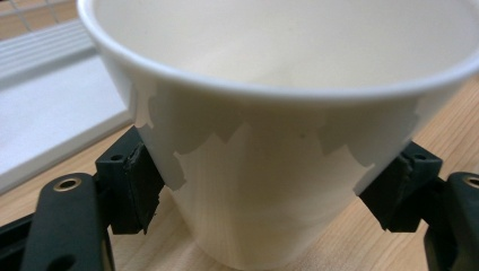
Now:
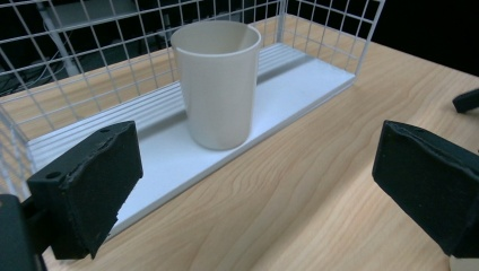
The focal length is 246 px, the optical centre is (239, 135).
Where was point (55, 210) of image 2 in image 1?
on the gripper
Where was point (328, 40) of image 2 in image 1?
out of view
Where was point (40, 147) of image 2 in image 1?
out of view
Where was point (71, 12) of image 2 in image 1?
out of view
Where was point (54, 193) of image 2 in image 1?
on the gripper
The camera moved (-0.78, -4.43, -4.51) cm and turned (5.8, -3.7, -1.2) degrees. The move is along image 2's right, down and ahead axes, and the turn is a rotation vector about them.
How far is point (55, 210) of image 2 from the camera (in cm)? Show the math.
Match in image 1: it moves with the camera, so can't triangulate
Depth ~ 5.7 cm
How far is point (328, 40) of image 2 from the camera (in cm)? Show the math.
Match in image 1: out of view, so can't triangulate
Depth ~ 48.7 cm
